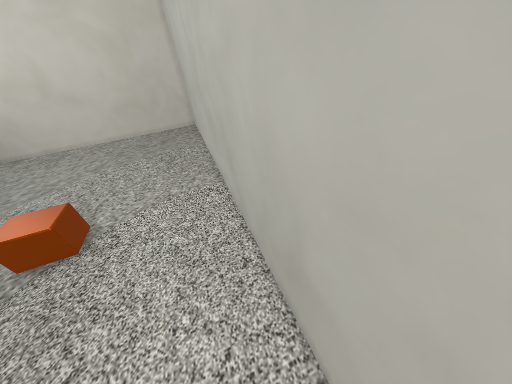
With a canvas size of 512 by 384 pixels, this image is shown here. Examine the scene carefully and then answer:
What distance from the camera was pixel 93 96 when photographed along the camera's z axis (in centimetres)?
197.7

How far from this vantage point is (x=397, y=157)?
14.4cm

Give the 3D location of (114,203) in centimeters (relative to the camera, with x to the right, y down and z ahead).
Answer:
(-90.3, 7.3, 118.9)

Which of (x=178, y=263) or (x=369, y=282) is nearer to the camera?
(x=369, y=282)

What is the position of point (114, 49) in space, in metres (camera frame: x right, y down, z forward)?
(-1.409, -1.419, 1.854)

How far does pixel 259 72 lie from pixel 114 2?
7.987ft

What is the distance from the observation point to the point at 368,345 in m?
0.256

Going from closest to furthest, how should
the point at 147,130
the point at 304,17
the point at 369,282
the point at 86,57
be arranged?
1. the point at 304,17
2. the point at 369,282
3. the point at 86,57
4. the point at 147,130

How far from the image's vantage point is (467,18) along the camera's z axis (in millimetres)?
92

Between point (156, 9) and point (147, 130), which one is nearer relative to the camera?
point (156, 9)

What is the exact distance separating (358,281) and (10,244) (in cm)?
122.8

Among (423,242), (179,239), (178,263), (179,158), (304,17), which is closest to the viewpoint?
(423,242)

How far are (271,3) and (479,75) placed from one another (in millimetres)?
242

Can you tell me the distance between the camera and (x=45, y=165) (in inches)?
71.72

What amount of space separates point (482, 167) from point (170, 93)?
266.6cm

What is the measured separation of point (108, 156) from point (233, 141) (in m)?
1.841

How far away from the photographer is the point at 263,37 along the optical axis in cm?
27.2

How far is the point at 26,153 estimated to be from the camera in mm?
2014

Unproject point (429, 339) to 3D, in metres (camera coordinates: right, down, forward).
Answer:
(0.153, 0.130, 0.165)

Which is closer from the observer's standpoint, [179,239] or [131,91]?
[179,239]

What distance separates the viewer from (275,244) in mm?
547

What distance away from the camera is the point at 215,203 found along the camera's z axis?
1091 millimetres

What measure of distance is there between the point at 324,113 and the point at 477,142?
0.126 metres
